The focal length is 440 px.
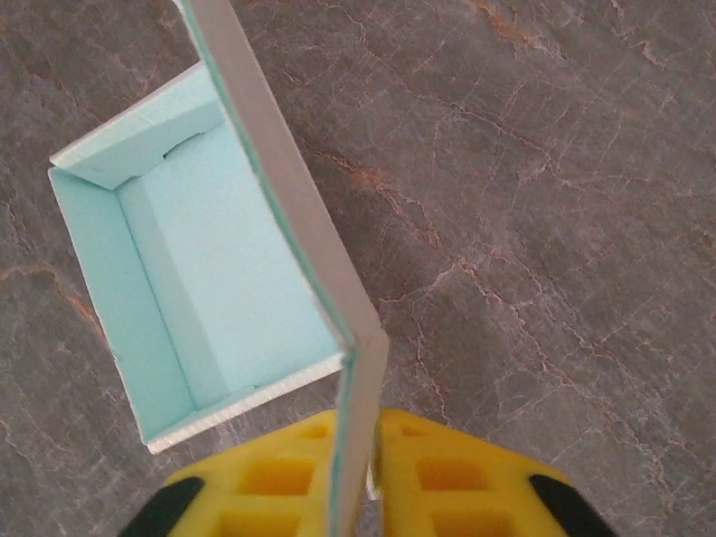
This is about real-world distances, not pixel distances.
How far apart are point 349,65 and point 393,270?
4.36 inches

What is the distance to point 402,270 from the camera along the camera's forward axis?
0.213m

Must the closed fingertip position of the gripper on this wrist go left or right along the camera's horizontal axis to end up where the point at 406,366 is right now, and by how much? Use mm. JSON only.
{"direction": "right", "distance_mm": 21}

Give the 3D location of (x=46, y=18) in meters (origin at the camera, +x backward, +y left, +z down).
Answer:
(-0.276, 0.201, -0.157)

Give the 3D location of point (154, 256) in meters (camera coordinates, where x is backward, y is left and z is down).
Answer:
(-0.238, 0.113, -0.004)

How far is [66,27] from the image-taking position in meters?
0.272

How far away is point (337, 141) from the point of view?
22.7 cm

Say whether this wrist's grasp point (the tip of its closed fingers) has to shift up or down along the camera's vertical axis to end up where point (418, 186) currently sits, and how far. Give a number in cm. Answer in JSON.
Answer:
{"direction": "up", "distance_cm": 7.4}

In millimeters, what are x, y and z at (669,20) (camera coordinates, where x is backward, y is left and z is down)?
(-199, -140, -112)

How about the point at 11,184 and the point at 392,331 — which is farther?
the point at 11,184

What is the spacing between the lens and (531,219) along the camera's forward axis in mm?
203

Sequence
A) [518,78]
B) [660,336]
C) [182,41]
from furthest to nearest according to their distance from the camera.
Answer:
[182,41], [518,78], [660,336]

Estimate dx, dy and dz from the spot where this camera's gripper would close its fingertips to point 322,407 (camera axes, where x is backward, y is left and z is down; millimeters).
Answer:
(-122, 20, 35)

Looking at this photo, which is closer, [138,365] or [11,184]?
[138,365]

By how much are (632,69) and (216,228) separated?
21.7 cm

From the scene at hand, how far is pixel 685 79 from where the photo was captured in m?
0.195

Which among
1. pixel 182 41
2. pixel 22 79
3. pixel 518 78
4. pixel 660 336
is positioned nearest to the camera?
pixel 660 336

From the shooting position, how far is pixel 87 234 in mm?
217

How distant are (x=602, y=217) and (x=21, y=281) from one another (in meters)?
0.321

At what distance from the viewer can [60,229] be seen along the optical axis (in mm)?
258

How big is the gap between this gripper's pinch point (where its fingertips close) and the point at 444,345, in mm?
119

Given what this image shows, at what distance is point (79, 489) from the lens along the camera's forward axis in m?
0.239

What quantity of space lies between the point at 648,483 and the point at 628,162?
0.457 ft

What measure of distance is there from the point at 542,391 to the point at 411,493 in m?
0.156

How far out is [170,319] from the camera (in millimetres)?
232

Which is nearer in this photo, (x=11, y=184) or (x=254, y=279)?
(x=254, y=279)
